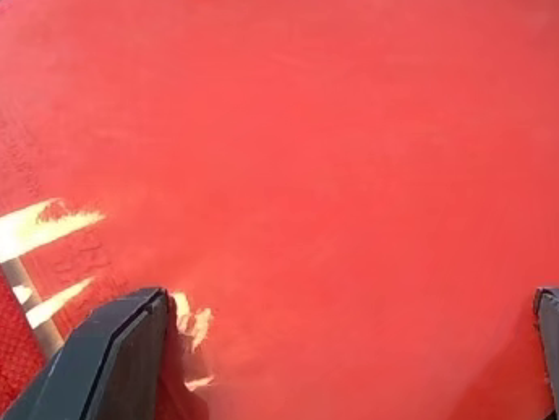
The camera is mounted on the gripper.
i need the depth for the spot at (271,182)
Options: 0.478 m | 0.258 m | 0.139 m | 0.885 m
0.139 m
What depth would a depth sensor at the camera report for the paddle near (328,197)?
Options: 0.297 m | 0.138 m
0.138 m
Quick one: depth of the spot at (198,65)?
Options: 0.150 m | 0.303 m
0.150 m
Please verify whether the lens is less than 0.22 m from the spot at (26,195).
Options: No | Yes
Yes
Please report the distance between the lens and the spot at (420,44).
Options: 0.072 m | 0.034 m | 0.154 m
0.154 m
How far is the paddle near (328,197) located from the spot at (271,182)?
0.013 m
How much distance separates the camera from the spot at (307,201)?
Options: 0.067 m | 0.138 m | 0.046 m | 0.096 m
0.138 m
